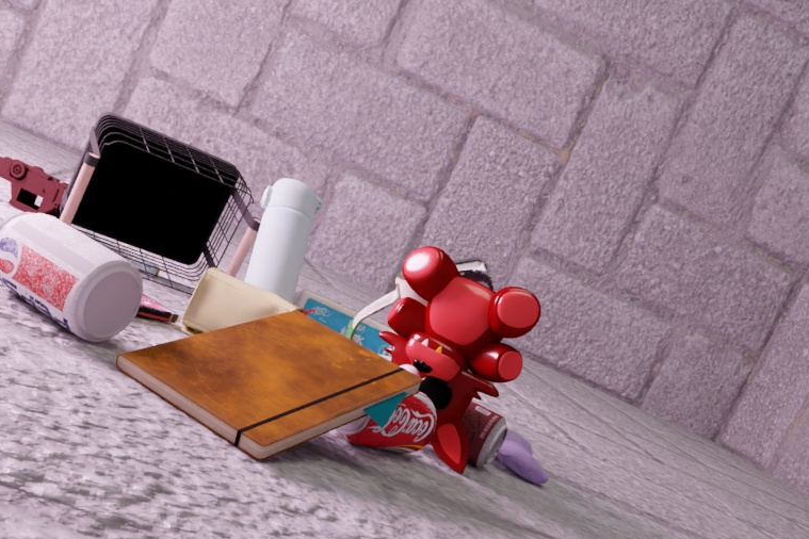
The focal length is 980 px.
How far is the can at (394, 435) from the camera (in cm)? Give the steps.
Edges: (348, 441), (431, 402)
True size ~ 8.9 cm
Apparent size = sqrt((431 - 348)**2 + (441 - 402)**2) = 92 px
Depth = focal length * true size / apparent size = 980 * 8.9 / 92 = 94.8 cm
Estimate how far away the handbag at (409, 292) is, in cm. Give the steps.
Edges: (345, 329), (490, 276)
True size ~ 18.1 cm
Apparent size = sqrt((490 - 345)**2 + (329 - 276)**2) = 154 px
Depth = focal length * true size / apparent size = 980 * 18.1 / 154 = 115.2 cm
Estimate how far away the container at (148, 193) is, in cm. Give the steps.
Edges: (72, 176), (249, 250)
True size ~ 25.2 cm
Apparent size = sqrt((249 - 72)**2 + (250 - 176)**2) = 192 px
Depth = focal length * true size / apparent size = 980 * 25.2 / 192 = 128.6 cm
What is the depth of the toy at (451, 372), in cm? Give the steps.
Edges: (478, 268), (411, 448)
True size ~ 20.3 cm
Apparent size = sqrt((478 - 411)**2 + (448 - 268)**2) = 192 px
Depth = focal length * true size / apparent size = 980 * 20.3 / 192 = 103.6 cm
